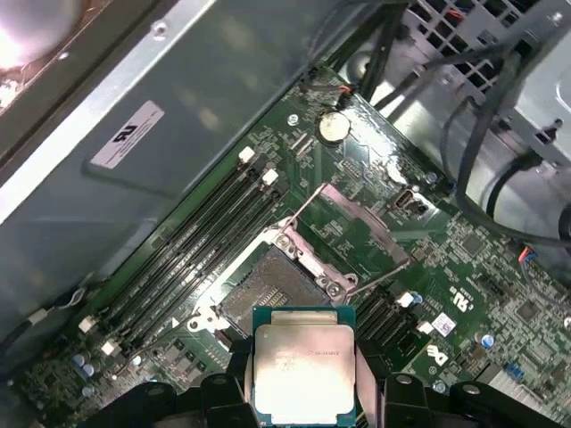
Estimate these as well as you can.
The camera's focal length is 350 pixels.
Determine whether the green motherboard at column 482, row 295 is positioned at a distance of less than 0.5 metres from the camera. Yes.
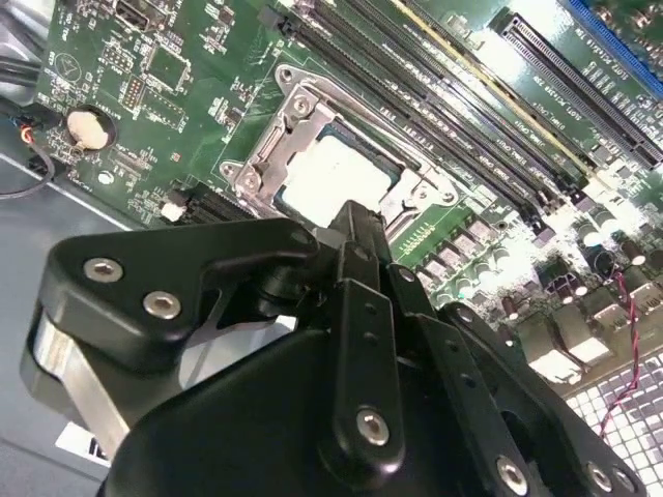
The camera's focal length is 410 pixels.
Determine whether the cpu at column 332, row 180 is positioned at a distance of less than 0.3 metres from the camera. Yes.
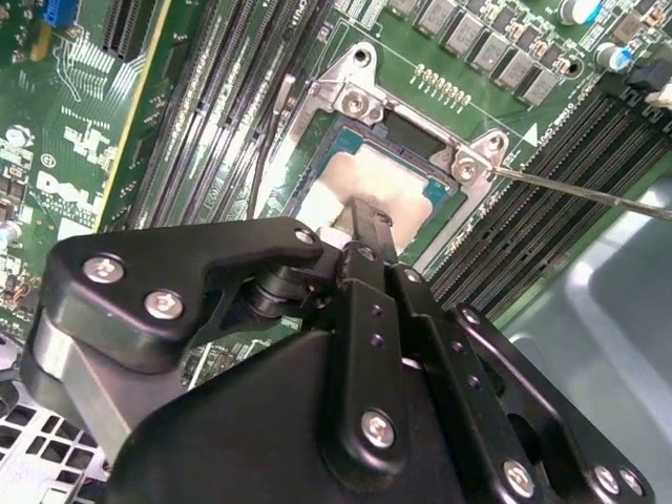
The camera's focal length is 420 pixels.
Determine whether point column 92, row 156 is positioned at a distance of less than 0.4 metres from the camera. Yes.
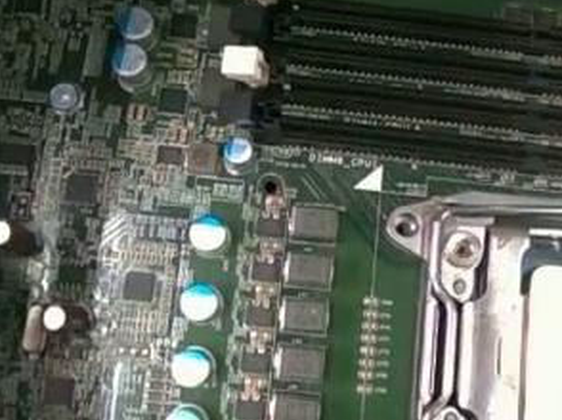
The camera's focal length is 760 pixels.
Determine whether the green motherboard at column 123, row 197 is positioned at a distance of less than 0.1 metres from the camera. No.
